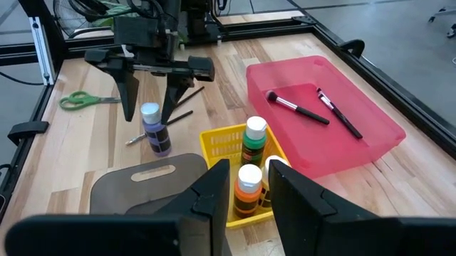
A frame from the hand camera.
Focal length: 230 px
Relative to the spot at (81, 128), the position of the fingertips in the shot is lower.
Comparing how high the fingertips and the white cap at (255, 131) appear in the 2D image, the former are lower.
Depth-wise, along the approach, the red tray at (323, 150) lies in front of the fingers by 28.4 cm.
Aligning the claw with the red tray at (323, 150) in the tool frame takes 16.2 cm right and 12.9 cm down.
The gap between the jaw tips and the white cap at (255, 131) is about 20.6 cm.
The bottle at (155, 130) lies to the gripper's left.
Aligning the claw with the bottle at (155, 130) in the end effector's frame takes 12.0 cm left and 6.9 cm down.
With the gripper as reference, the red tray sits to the right.
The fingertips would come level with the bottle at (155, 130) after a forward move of 22.7 cm.
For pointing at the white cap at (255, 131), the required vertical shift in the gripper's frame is down.
